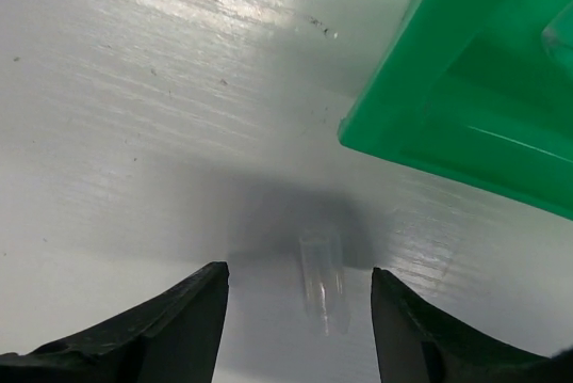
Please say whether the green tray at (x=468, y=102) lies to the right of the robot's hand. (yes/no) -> Yes
